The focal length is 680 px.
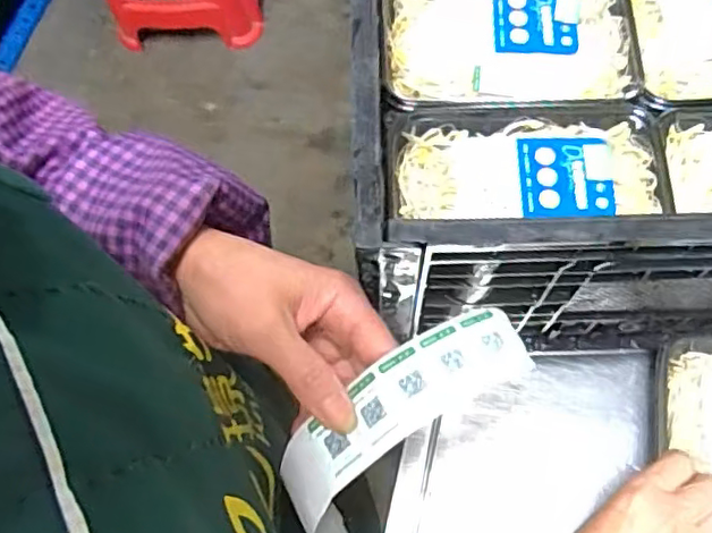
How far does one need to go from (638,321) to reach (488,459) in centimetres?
17.0

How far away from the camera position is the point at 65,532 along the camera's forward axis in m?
0.196

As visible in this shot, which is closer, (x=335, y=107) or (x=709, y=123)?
(x=709, y=123)

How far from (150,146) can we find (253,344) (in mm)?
134

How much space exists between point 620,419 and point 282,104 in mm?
1256

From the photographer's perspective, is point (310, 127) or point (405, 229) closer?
point (405, 229)

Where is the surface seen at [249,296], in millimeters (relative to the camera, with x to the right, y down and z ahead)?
(-49, 14, 321)

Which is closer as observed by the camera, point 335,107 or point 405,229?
point 405,229

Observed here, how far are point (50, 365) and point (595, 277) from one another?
285 mm

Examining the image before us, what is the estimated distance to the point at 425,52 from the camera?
0.482m

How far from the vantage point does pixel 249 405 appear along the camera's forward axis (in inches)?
13.78

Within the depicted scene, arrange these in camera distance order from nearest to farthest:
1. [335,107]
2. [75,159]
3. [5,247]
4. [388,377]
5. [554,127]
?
[5,247] → [388,377] → [75,159] → [554,127] → [335,107]

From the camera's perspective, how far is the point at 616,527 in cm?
40.3

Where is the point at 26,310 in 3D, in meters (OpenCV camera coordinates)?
(-0.108, 0.015, 0.232)

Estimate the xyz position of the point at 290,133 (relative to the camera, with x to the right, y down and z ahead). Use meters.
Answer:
(-0.150, -0.309, 1.621)

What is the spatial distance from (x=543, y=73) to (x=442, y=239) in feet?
0.676

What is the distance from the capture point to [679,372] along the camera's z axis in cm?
49.9

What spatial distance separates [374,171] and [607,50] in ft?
0.802

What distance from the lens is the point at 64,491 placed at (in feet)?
0.663

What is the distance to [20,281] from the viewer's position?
0.238 metres

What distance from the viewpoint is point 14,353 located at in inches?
8.41

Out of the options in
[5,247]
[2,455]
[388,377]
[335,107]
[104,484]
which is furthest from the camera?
[335,107]

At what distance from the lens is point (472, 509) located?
21.62 inches
